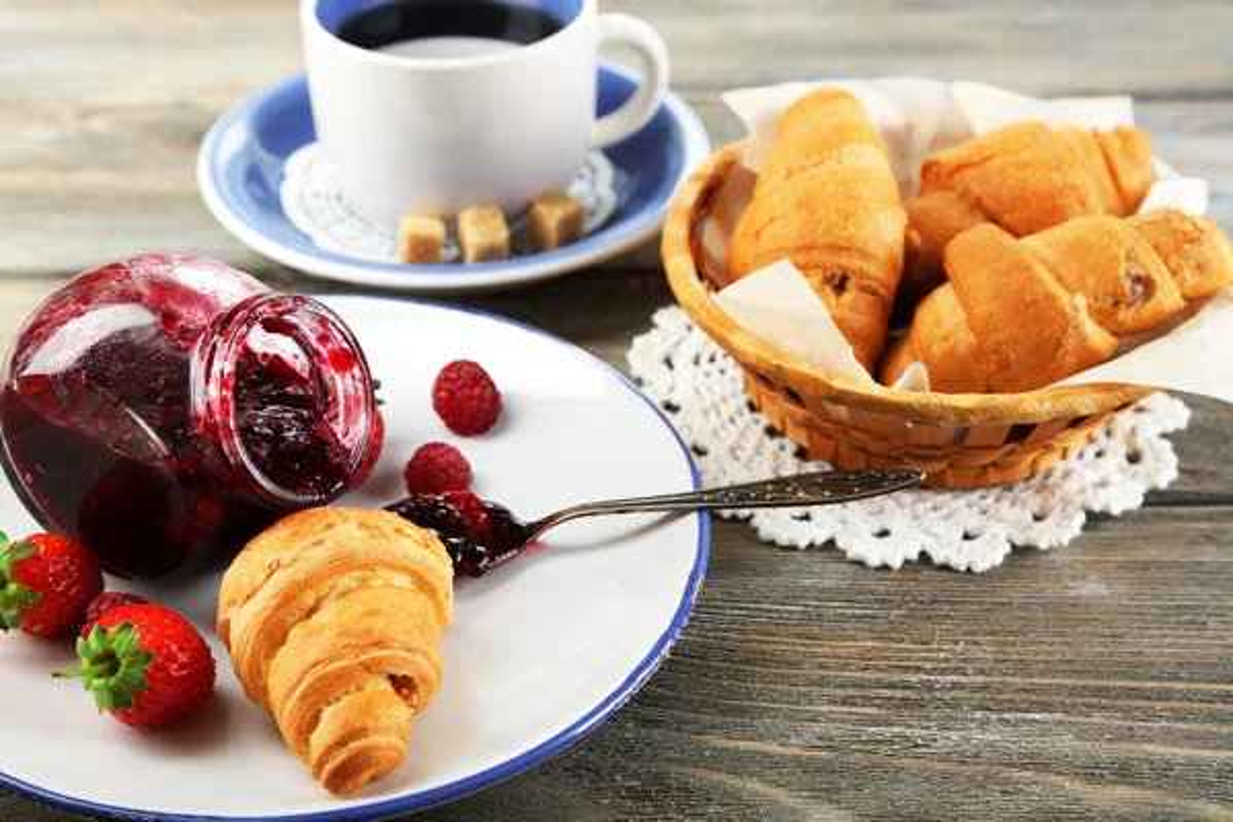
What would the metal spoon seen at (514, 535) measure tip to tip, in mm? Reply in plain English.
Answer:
My estimate is 142 millimeters.
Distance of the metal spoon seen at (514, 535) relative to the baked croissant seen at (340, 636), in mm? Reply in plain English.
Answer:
That's roughly 80 millimeters.
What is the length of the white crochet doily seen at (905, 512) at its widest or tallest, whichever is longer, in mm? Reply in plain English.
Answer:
153 millimeters end to end.
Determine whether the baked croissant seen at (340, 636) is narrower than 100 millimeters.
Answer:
Yes
